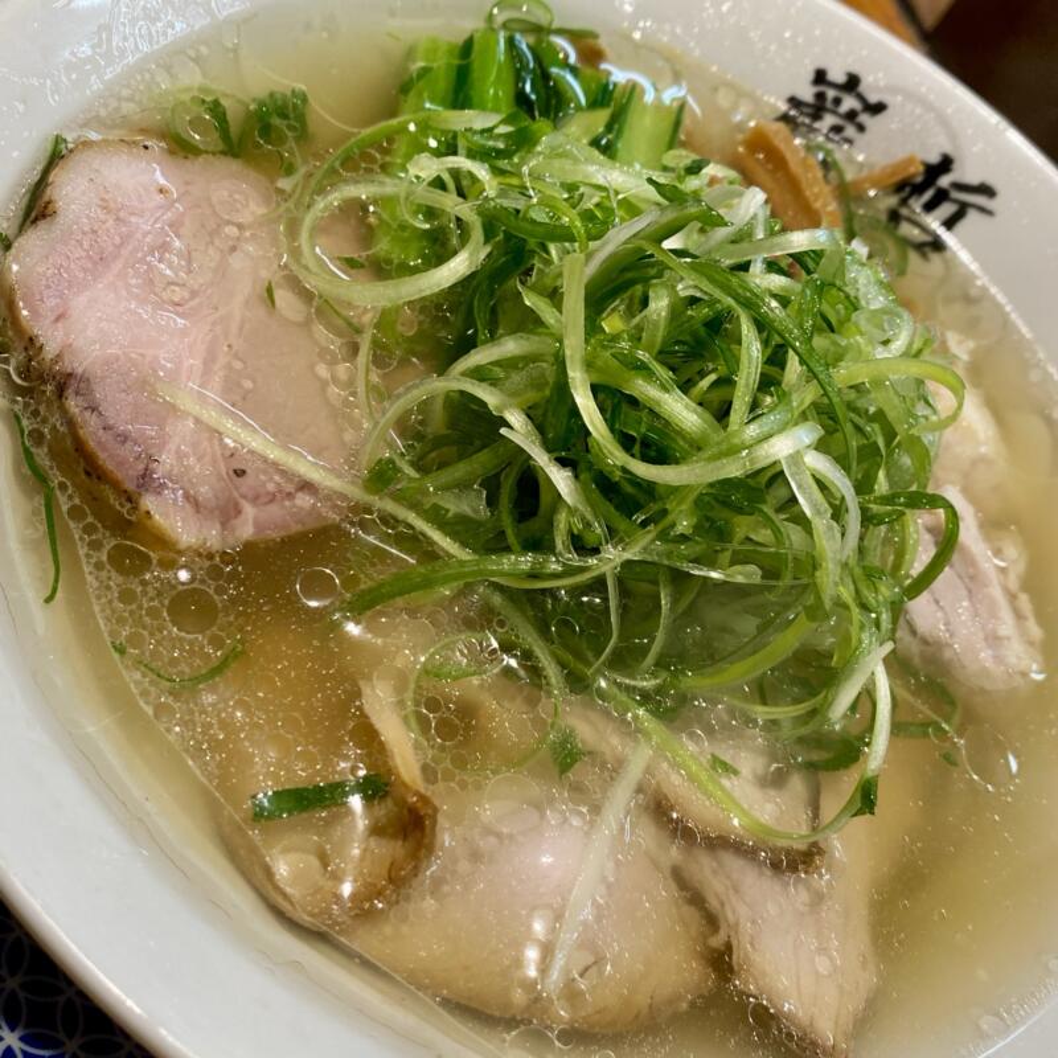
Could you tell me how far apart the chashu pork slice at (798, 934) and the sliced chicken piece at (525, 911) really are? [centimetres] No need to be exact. 5
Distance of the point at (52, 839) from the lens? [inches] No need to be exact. 8
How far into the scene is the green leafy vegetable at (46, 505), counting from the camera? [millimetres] 241
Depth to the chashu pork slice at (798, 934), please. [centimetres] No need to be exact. 25
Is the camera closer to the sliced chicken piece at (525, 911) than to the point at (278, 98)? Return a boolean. True
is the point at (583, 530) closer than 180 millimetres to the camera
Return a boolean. False
